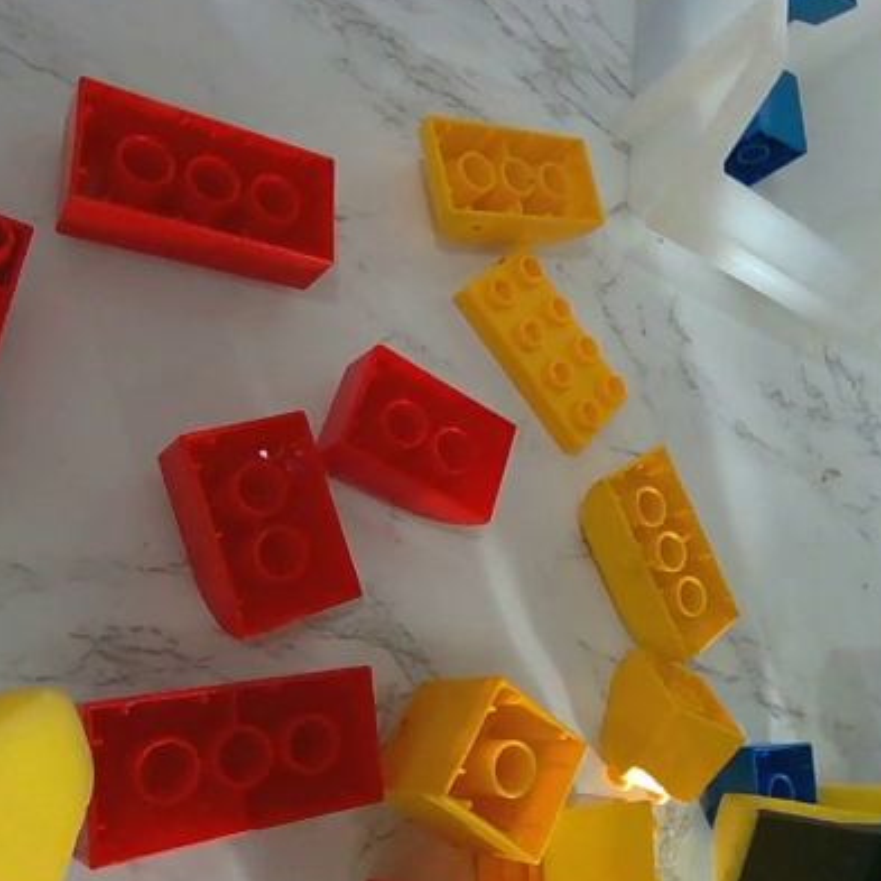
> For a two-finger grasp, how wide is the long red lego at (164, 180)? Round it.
It's about 0.04 m across.
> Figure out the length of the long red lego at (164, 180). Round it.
0.06 m.
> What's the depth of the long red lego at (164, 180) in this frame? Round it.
I'd estimate 0.21 m.
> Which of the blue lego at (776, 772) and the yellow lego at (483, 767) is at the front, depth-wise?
That would be the yellow lego.
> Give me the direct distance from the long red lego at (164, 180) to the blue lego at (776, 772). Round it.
Roughly 0.25 m in a straight line.
